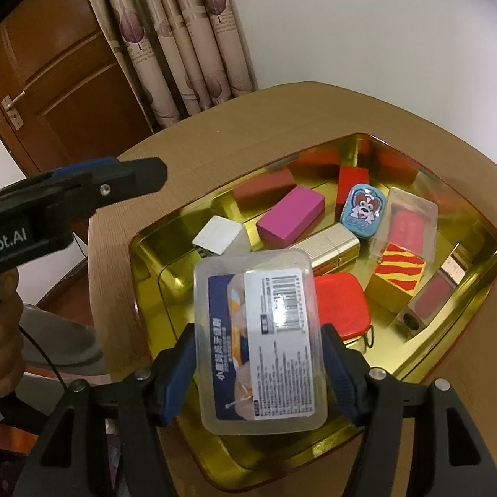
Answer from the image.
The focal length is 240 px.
The width across the magenta block seen at <285, 221> works out to 0.038 m.
The camera's distance to the magenta block seen at <285, 221> comes out to 0.218 m.
The white block seen at <221, 237> appears at a camera distance of 0.189 m.
